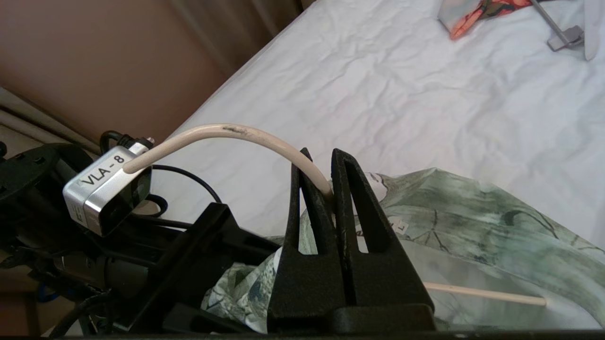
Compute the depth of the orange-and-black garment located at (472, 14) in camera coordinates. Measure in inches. ~25.7 in
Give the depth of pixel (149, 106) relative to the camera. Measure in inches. ~61.1 in
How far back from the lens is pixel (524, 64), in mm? ~583 mm
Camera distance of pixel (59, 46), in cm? ~121.1 cm
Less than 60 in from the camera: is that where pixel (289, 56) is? Yes
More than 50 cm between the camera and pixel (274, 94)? Yes
